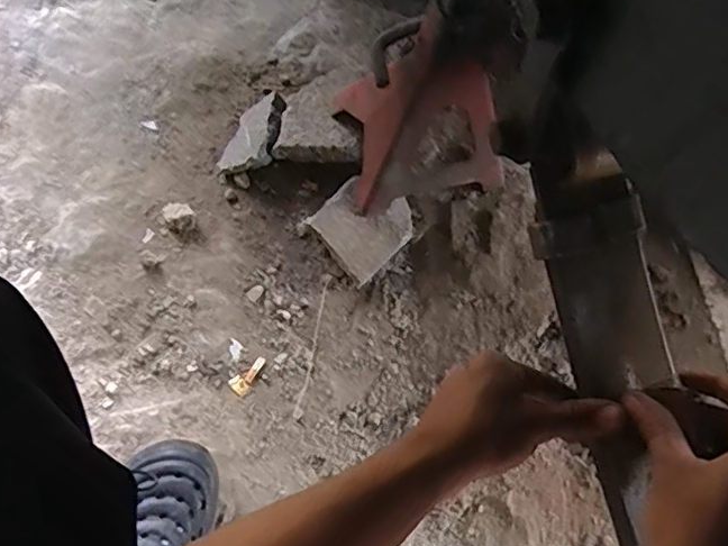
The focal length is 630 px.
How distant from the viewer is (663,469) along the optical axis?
358mm

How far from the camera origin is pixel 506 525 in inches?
24.88

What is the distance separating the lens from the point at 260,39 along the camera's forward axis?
857 millimetres

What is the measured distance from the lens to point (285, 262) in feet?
2.45

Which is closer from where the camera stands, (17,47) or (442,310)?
(442,310)

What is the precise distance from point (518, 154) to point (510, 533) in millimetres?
416

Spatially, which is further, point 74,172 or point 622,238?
point 74,172

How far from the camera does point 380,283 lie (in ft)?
2.38

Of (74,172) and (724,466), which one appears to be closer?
(724,466)

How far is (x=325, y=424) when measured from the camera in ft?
2.23

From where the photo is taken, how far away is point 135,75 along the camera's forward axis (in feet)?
2.72

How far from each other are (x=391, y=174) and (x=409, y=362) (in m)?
0.21

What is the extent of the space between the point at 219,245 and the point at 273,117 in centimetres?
17.2

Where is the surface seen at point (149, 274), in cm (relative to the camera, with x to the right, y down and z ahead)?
(-24.9, 0.2, 73.4)

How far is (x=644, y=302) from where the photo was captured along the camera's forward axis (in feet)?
1.39

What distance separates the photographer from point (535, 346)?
0.68 meters

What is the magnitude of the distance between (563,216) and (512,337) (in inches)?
11.72

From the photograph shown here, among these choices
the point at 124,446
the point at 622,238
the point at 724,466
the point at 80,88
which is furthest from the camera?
the point at 80,88

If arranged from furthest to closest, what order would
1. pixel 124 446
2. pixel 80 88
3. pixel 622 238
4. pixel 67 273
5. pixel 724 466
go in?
pixel 80 88 → pixel 67 273 → pixel 124 446 → pixel 622 238 → pixel 724 466

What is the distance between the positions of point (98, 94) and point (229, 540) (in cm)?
67.2

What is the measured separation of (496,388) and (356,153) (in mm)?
421

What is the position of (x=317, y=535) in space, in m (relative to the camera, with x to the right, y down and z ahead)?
(-0.024, 0.138, 0.329)

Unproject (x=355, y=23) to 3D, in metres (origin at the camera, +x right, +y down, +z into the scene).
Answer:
(-0.011, -0.335, 0.847)
